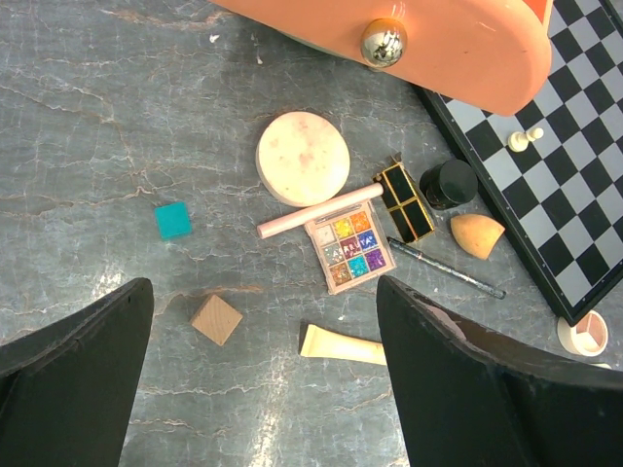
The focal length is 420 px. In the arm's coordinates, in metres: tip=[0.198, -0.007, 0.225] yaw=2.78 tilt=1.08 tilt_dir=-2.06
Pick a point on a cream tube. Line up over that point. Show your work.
Cream tube: pixel (326, 344)
Where the gripper would land: (206, 301)
Error right in the image ~ 0.107 m
Error up in the image ~ -0.038 m
Image right, in the arm's axes = (cos(yaw), sin(yaw)) = (cos(2.78), sin(2.78)) = (-0.935, 0.354)
Image up, in the arm's axes = (-sin(yaw), cos(yaw)) = (-0.354, -0.935)
Move = error right * image right + error up * image up = 0.107 * (-0.935, 0.354) + (-0.038) * (-0.354, -0.935) = (-0.087, 0.073) m
Target = tip + move = (0.198, -0.007) + (-0.087, 0.073) = (0.111, 0.066) m
Length of the move = sqrt((-0.087)**2 + 0.073**2) = 0.114 m
Lined up before the move (within 0.02 m)? 0.114 >= 0.02, so no
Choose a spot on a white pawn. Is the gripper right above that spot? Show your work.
White pawn: pixel (521, 138)
Where the gripper would land: (206, 301)
Error right in the image ~ 0.322 m
Error up in the image ~ 0.167 m
Image right, in the arm's axes = (cos(yaw), sin(yaw)) = (cos(2.78), sin(2.78)) = (-0.935, 0.354)
Image up, in the arm's axes = (-sin(yaw), cos(yaw)) = (-0.354, -0.935)
Move = error right * image right + error up * image up = 0.322 * (-0.935, 0.354) + 0.167 * (-0.354, -0.935) = (-0.360, -0.042) m
Target = tip + move = (0.198, -0.007) + (-0.360, -0.042) = (-0.162, -0.049) m
Length of the move = sqrt((-0.360)**2 + (-0.042)**2) = 0.362 m
Lined up (within 0.02 m)? 0.362 >= 0.02, so no
